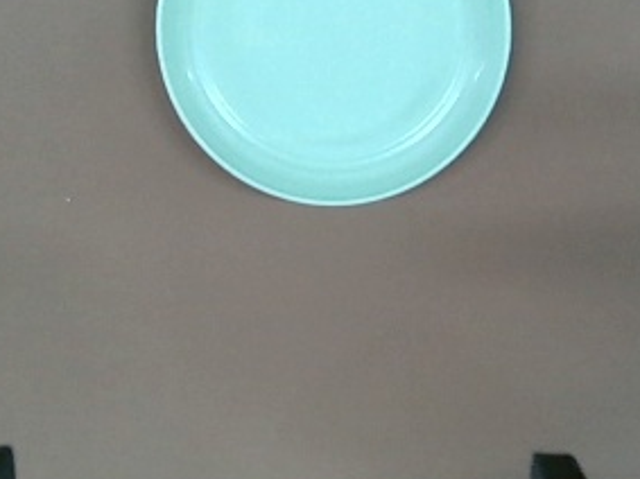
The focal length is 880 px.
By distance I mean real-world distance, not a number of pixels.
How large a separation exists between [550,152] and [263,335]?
21.6 cm

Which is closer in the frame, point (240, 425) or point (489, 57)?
point (489, 57)

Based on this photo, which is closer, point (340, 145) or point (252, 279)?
point (340, 145)

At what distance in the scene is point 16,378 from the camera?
0.590 meters

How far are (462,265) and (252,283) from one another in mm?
134

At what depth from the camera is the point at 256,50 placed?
50.1 centimetres

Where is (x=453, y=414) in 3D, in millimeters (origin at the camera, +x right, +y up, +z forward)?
(89, -116, 596)

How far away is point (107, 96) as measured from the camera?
0.518m

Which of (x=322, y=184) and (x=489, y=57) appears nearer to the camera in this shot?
(x=489, y=57)

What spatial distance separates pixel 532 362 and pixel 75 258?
0.302m

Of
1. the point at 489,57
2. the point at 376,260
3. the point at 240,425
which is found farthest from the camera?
the point at 240,425

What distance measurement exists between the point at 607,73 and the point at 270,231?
0.226 meters

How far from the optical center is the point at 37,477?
61.8 cm

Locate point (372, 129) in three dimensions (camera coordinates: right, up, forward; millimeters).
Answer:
(31, 66, 519)

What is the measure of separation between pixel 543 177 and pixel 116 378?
0.305 m

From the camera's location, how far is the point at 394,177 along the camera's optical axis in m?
0.516

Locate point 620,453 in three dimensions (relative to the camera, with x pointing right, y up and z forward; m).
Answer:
(0.205, -0.145, 0.606)

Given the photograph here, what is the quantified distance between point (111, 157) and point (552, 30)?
27.4cm

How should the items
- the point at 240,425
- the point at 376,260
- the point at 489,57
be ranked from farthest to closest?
1. the point at 240,425
2. the point at 376,260
3. the point at 489,57

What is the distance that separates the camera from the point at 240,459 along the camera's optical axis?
24.04 inches

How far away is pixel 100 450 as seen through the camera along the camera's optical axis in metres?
0.610

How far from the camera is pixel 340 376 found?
0.586 metres

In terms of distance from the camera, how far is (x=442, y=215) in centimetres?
54.4
